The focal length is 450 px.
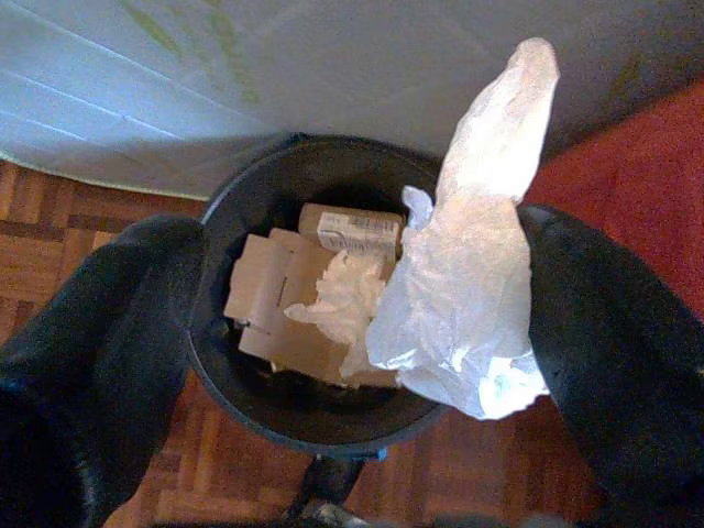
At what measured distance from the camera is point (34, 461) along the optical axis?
0.180 feet

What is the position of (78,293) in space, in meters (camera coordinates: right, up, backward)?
(-0.039, -0.005, -0.063)

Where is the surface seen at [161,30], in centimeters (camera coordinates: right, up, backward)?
(-10.5, 12.7, -24.3)

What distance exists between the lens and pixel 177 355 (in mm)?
83

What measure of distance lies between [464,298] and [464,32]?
177 millimetres

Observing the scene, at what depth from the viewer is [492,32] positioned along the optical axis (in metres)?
0.215

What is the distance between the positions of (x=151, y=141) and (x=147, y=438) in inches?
16.23

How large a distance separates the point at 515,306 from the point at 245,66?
0.245 meters

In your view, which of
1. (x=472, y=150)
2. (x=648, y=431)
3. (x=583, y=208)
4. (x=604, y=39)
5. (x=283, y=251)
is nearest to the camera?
(x=648, y=431)

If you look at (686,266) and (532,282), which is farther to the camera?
(686,266)

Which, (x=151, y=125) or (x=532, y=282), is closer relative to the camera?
(x=532, y=282)

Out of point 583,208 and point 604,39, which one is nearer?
point 604,39

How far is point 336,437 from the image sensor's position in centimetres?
39.4

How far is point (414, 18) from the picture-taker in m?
0.211

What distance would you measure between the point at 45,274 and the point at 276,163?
19.54 inches

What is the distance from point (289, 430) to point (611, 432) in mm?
364

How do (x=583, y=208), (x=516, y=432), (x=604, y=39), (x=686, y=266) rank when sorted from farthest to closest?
(x=516, y=432) → (x=583, y=208) → (x=604, y=39) → (x=686, y=266)

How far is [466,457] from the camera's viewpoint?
62.5cm

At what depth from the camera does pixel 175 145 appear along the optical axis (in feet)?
1.402

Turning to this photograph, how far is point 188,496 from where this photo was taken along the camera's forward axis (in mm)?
631

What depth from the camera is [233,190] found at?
39.3 cm

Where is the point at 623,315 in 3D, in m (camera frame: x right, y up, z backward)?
(0.040, -0.008, -0.064)

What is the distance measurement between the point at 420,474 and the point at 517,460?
0.139 m
